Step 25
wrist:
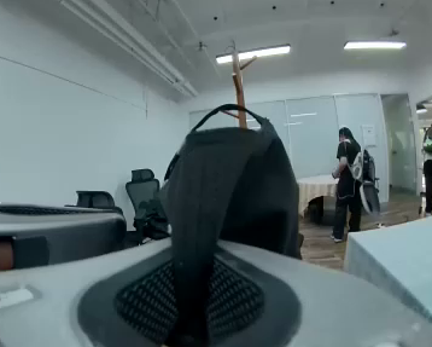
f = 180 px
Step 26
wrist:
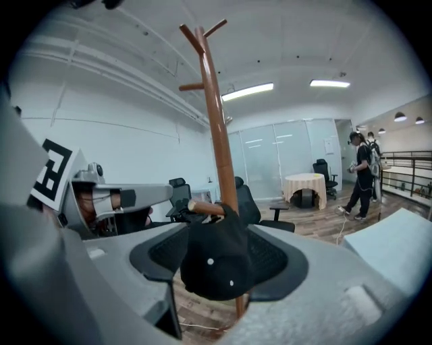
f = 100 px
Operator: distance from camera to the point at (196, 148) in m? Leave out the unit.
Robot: 3.01
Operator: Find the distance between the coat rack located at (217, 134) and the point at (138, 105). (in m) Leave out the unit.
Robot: 2.24
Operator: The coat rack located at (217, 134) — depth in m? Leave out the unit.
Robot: 0.17
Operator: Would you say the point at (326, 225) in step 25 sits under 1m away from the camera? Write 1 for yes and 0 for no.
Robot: 0
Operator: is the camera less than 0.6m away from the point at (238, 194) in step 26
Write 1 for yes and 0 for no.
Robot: 0
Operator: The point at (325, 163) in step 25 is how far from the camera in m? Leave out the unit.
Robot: 3.46
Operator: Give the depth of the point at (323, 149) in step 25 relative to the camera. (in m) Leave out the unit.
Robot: 3.44
